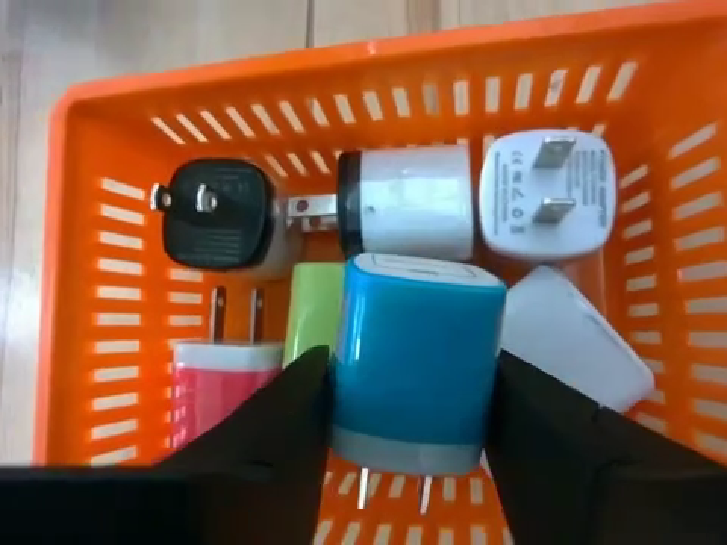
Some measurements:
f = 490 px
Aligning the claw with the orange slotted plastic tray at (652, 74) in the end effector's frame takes five centimetres right and six centimetres up.
